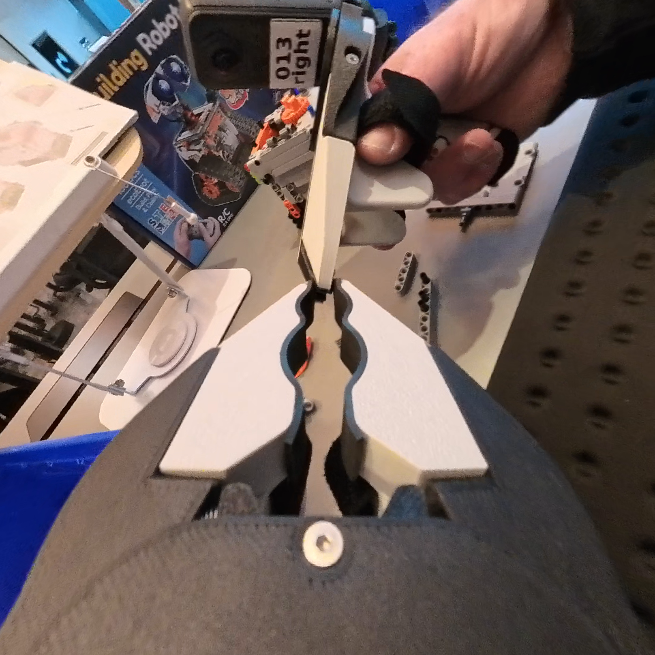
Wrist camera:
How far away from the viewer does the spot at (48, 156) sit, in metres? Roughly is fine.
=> around 0.28 metres
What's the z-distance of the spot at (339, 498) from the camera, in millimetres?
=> around 207 millimetres
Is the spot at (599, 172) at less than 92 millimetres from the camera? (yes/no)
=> no
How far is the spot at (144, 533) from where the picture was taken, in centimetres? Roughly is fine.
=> around 5 centimetres
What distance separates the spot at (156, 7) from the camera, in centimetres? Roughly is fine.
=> around 35 centimetres
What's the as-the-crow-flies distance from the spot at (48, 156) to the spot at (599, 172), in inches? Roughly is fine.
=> around 17 inches
